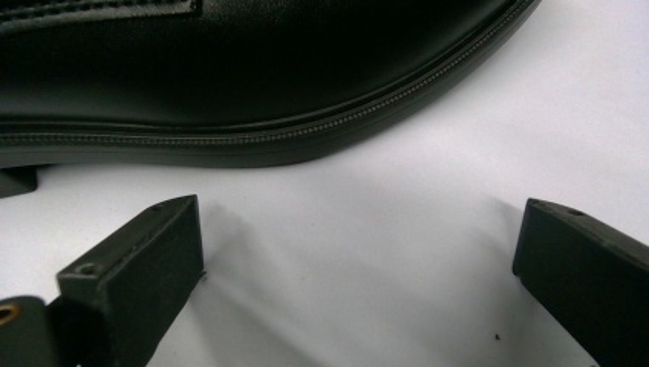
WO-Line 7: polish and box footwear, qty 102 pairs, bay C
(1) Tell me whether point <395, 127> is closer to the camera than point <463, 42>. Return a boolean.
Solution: false
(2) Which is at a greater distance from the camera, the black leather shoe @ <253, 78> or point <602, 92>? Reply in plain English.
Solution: Point <602, 92> lies farther out.
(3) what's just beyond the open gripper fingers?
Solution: a black leather shoe
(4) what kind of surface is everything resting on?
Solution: a plain white surface
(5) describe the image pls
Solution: A black shoe with a stitched welt lies on a white surface, partly out of frame at the top, with two dark gripper fingers open below it.
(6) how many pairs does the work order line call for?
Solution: 102 pairs
